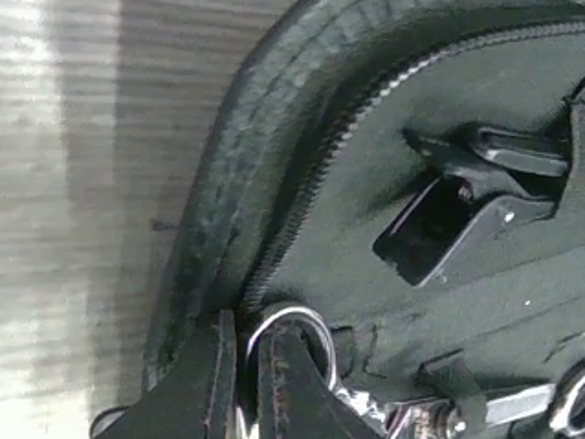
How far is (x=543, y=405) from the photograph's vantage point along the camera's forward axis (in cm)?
25.4

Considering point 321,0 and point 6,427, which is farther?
point 6,427

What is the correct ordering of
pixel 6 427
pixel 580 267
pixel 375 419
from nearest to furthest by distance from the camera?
1. pixel 6 427
2. pixel 375 419
3. pixel 580 267

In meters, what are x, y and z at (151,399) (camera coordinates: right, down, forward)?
(-0.019, 0.024, 0.102)

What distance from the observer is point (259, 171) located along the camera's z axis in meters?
0.136

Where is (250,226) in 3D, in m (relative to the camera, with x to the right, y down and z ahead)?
(-0.008, 0.001, 0.141)

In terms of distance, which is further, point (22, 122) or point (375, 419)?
point (375, 419)

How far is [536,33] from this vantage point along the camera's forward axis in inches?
5.80

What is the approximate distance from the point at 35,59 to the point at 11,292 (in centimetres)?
4.4

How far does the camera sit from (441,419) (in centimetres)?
21.2

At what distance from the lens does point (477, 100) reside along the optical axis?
0.155 meters

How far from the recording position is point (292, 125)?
0.446 ft

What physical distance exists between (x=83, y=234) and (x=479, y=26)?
0.269ft

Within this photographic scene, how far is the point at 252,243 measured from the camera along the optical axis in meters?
0.144

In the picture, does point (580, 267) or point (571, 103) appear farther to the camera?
point (580, 267)

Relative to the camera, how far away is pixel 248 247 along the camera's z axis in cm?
14.4

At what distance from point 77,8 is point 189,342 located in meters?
0.059

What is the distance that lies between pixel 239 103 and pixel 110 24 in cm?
2.8

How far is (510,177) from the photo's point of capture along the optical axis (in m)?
0.167

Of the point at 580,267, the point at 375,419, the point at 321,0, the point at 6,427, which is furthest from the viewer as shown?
the point at 580,267

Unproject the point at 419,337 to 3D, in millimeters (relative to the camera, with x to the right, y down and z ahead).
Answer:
(32, 30, 202)

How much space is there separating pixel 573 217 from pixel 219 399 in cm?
14.0
